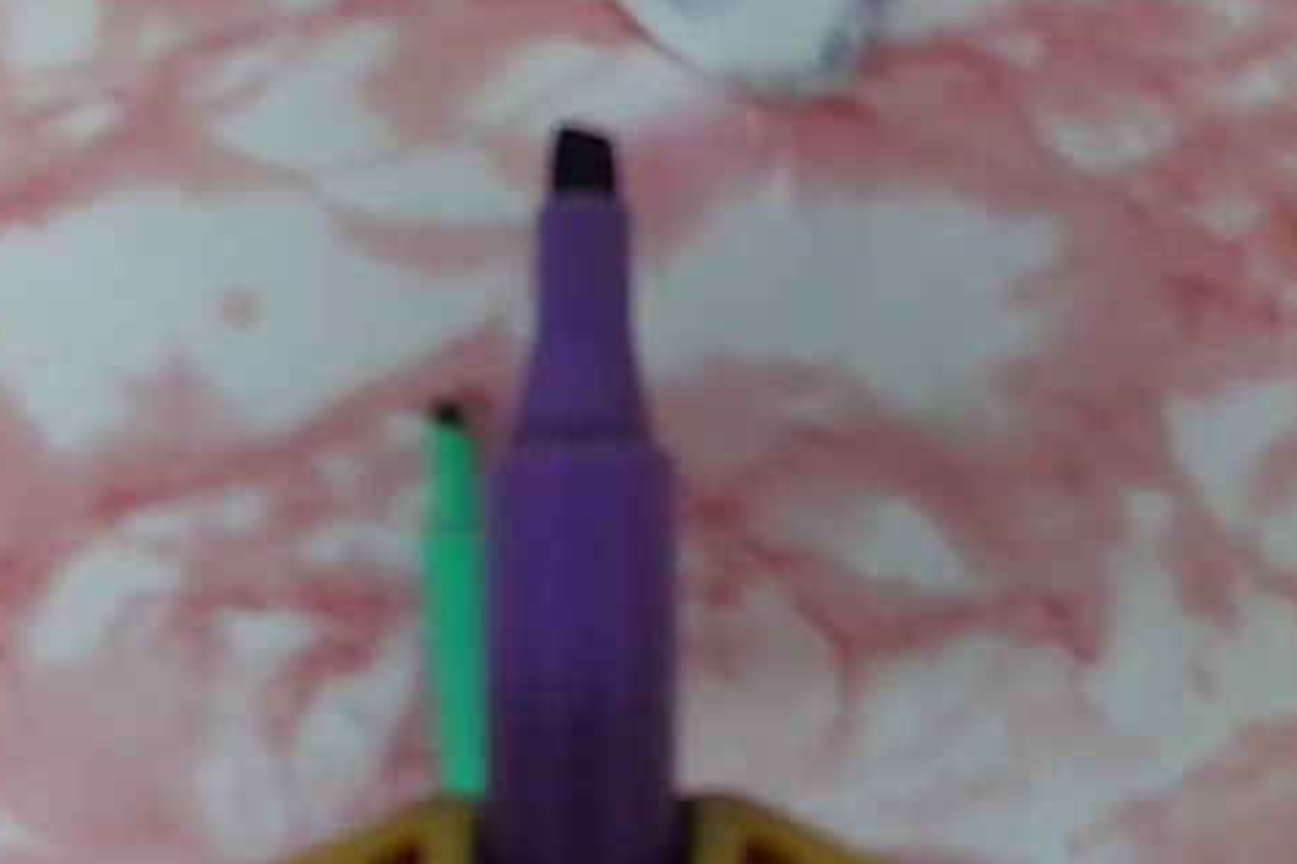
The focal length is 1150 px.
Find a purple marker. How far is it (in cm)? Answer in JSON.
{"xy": [579, 829], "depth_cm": 7.3}
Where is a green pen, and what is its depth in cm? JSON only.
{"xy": [450, 530], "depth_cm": 19.9}
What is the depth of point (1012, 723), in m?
0.19
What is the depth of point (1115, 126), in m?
0.24
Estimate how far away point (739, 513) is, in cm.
20.8
